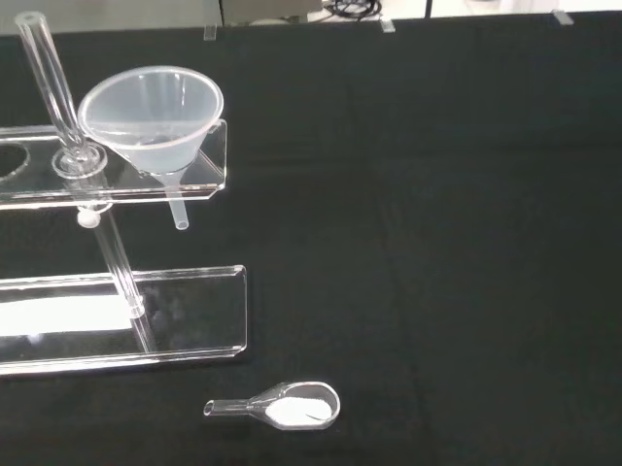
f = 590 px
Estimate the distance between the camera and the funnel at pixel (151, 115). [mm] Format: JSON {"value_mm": 412}
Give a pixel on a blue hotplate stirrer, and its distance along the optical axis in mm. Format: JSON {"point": null, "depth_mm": null}
